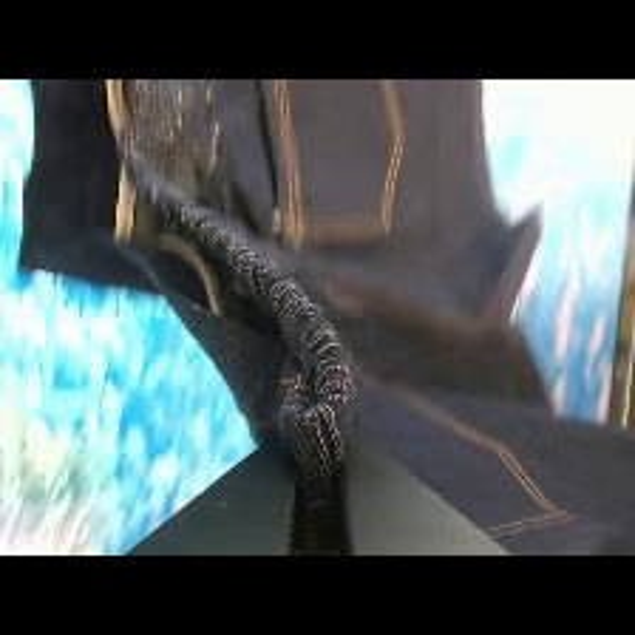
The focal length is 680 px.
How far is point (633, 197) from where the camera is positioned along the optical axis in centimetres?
122.0
